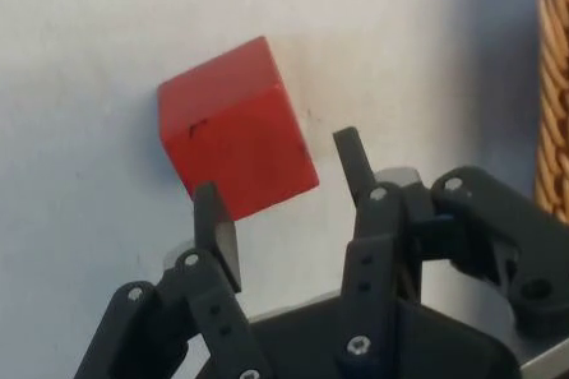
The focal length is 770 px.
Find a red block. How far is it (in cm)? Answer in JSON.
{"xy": [230, 129], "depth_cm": 25.6}
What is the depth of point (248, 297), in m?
0.404
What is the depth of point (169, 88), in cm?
31.1
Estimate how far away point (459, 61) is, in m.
0.330
